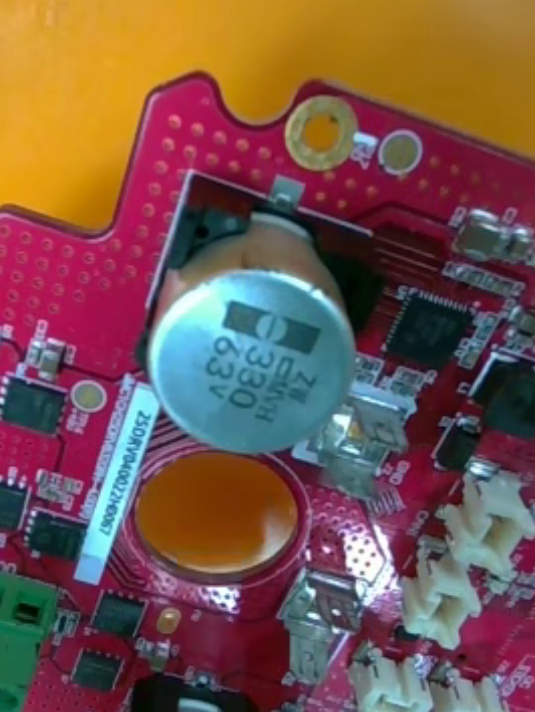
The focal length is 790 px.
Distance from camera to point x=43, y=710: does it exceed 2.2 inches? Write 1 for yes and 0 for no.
1
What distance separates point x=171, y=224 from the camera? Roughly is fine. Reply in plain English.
Point x=171, y=224 lies at roughly 3 inches from the camera.
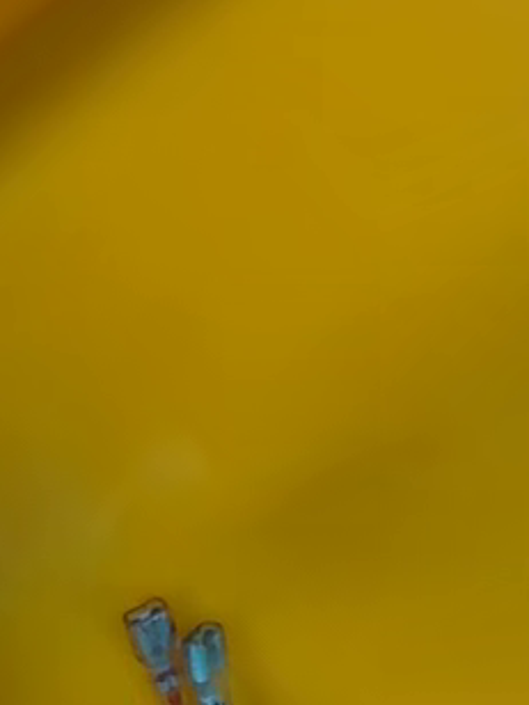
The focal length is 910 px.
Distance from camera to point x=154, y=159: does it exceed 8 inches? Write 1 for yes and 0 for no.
0
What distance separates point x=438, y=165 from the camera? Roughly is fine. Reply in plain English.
Point x=438, y=165 lies at roughly 5 inches from the camera.
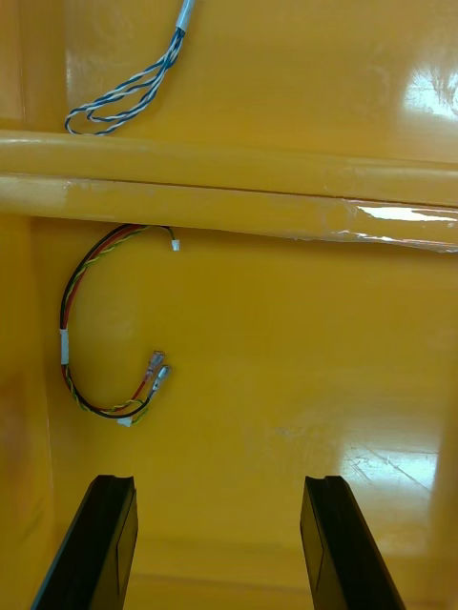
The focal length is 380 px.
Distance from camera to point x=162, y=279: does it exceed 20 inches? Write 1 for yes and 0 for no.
0
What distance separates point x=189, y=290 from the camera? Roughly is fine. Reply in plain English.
Point x=189, y=290 lies at roughly 9 inches from the camera.
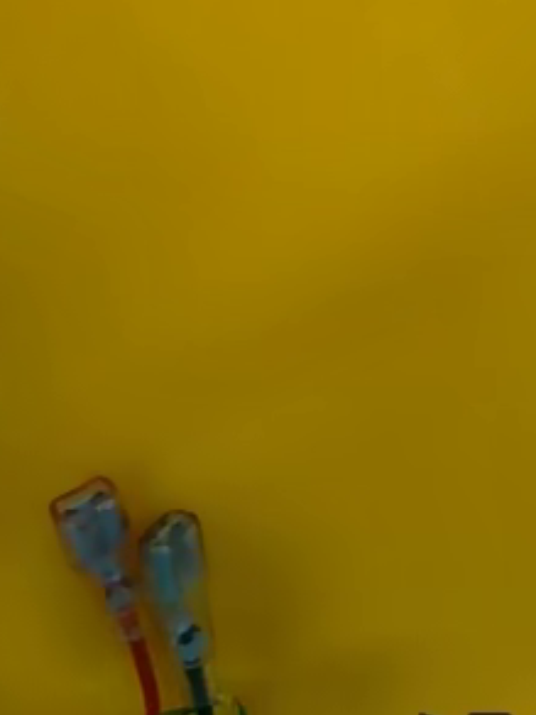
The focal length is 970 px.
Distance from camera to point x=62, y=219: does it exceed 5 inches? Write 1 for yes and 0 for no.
0
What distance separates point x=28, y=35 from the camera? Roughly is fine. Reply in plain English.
Point x=28, y=35 lies at roughly 3 inches from the camera.
